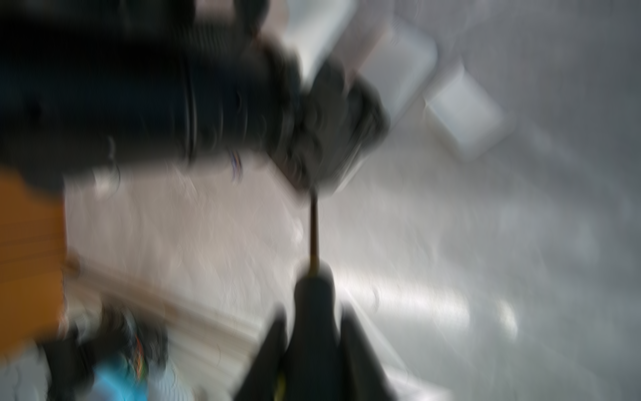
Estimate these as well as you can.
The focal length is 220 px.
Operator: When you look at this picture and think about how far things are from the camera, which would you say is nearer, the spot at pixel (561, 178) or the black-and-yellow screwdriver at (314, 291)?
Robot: The black-and-yellow screwdriver at (314, 291).
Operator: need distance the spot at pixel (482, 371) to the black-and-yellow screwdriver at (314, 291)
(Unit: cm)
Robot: 19.6 cm.
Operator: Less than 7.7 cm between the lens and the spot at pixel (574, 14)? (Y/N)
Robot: N.
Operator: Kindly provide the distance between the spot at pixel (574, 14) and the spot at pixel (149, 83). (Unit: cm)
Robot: 25.8 cm.
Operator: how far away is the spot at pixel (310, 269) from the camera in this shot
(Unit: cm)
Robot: 9.9 cm.
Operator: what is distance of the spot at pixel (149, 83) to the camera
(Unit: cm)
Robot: 7.7 cm.
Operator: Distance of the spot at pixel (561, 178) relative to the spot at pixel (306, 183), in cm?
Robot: 18.2 cm.
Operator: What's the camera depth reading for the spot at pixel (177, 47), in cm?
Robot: 8.0 cm.
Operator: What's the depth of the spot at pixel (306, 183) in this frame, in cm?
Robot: 13.2 cm.
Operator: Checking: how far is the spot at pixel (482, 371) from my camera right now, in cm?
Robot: 18.5 cm.
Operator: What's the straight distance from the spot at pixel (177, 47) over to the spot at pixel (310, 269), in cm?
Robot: 9.5 cm.
